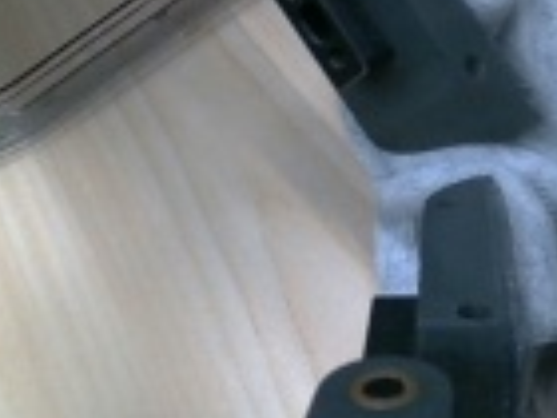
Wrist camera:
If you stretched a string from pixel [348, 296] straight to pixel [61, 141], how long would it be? Just about 7.8 centimeters.
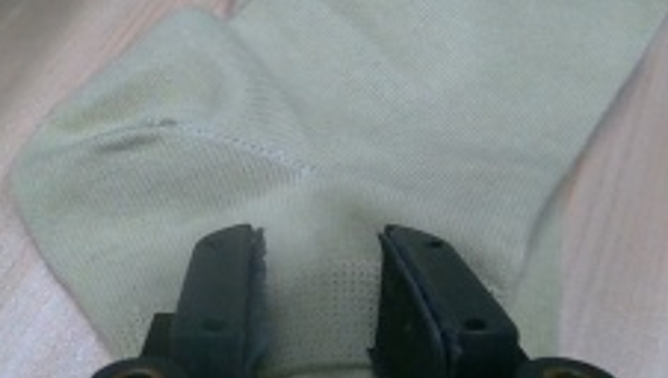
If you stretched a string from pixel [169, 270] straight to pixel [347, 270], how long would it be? Just about 2.7 centimeters.
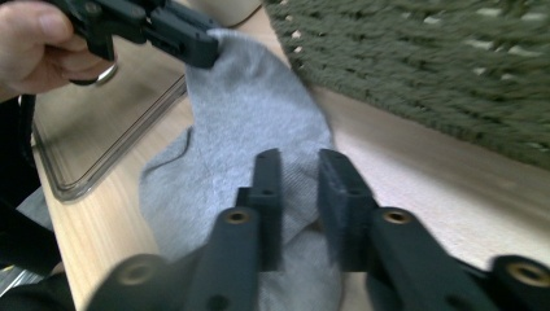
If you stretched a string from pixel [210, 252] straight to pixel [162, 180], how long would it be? Just about 13.7 centimeters.
